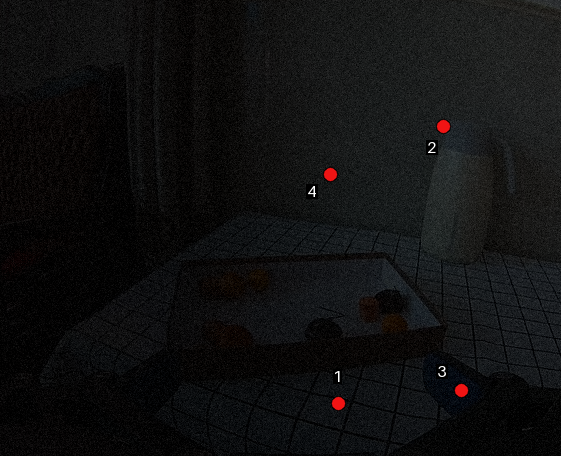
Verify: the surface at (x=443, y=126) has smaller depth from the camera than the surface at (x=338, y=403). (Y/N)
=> N
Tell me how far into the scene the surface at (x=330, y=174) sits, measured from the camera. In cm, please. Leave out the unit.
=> 82.0
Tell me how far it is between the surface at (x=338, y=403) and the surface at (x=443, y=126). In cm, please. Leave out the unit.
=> 53.0
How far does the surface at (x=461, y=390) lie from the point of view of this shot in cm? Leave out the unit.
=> 9.9
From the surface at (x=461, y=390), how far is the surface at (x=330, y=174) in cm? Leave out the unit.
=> 74.3
